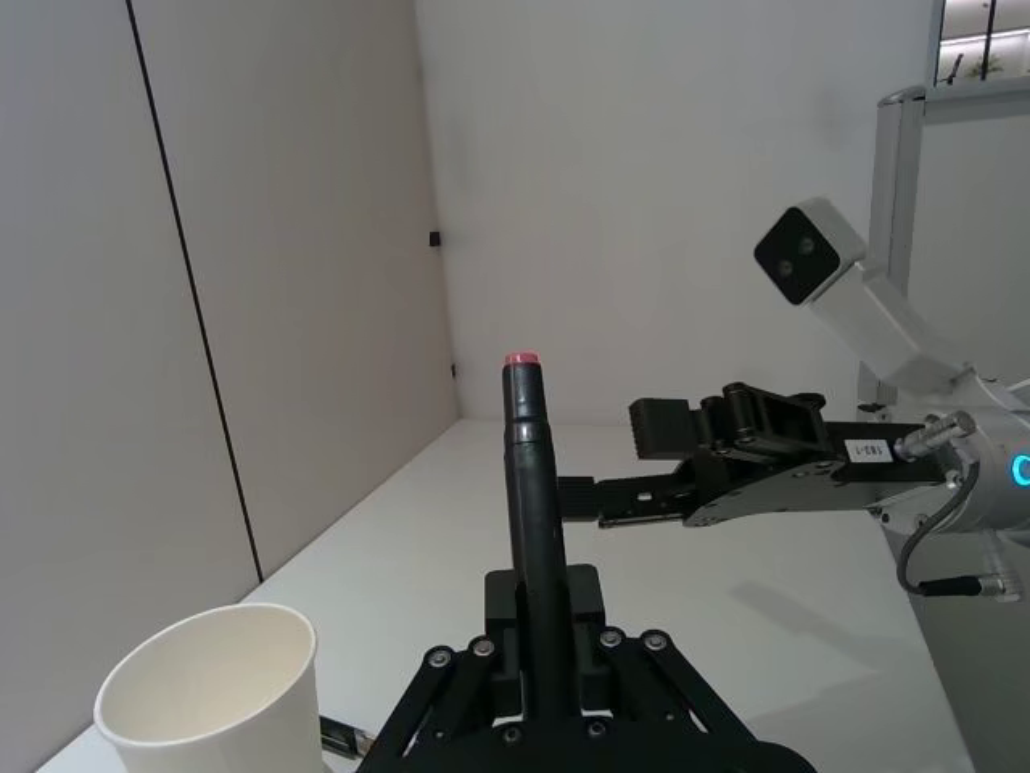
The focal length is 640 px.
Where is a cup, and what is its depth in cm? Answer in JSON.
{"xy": [213, 696], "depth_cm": 31.0}
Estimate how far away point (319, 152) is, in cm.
59.7
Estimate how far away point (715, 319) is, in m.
0.759
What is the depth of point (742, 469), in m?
0.245
